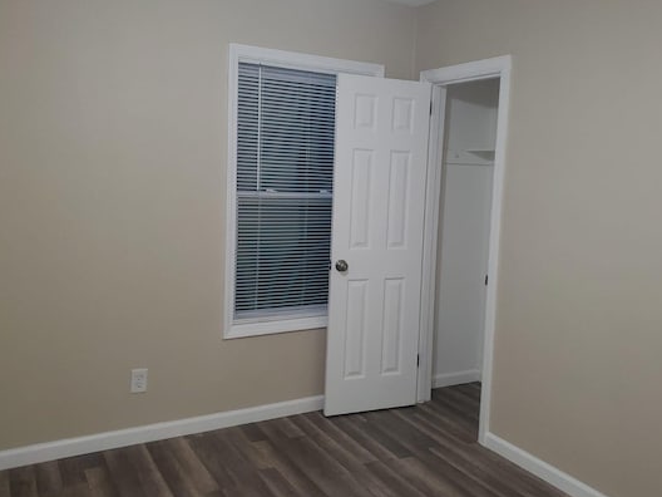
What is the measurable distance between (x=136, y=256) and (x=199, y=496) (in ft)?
4.12

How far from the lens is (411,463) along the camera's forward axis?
317 centimetres

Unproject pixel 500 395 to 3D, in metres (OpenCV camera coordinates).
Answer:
(0.95, 0.82, 3.30)

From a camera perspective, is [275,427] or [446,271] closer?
[275,427]

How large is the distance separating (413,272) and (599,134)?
4.94ft

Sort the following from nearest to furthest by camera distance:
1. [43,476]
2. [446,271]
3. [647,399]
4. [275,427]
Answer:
[647,399] < [43,476] < [275,427] < [446,271]

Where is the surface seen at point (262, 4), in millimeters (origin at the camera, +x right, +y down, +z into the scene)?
(-388, -1391, 3404)

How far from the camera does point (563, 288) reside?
290 cm

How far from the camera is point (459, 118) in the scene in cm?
415

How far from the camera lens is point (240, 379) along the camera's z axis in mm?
3598

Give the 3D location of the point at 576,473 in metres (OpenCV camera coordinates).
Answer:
(1.19, 1.09, 2.85)

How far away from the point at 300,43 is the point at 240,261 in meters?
1.34

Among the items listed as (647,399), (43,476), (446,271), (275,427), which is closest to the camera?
(647,399)

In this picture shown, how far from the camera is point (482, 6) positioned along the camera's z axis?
3359 millimetres

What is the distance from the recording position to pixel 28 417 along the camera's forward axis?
3.05m

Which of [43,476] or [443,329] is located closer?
[43,476]

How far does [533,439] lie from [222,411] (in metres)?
1.76

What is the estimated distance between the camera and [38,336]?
3035 mm

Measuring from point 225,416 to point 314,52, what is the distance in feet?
7.31

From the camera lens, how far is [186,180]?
10.9ft

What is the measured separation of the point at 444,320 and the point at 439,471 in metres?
1.37

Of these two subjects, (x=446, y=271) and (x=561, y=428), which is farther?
(x=446, y=271)

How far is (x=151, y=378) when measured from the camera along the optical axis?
334 cm
